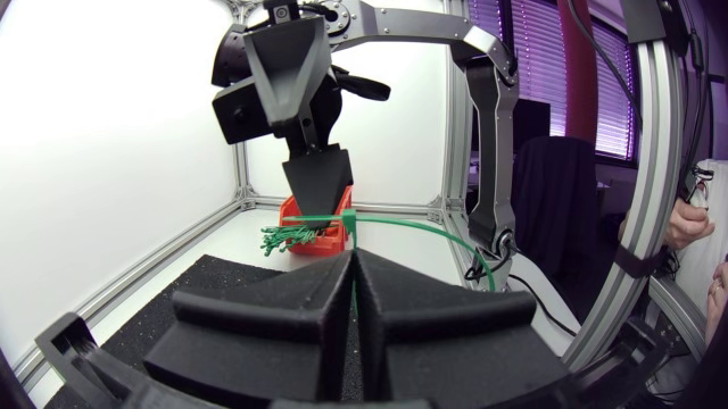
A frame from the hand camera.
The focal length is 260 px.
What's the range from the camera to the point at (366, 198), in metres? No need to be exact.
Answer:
0.85 m.
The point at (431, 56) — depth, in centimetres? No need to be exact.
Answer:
69 cm.
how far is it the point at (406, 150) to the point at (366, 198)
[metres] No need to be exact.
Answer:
0.20 m.
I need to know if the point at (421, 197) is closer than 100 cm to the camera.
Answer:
Yes.
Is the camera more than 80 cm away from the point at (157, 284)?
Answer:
No.
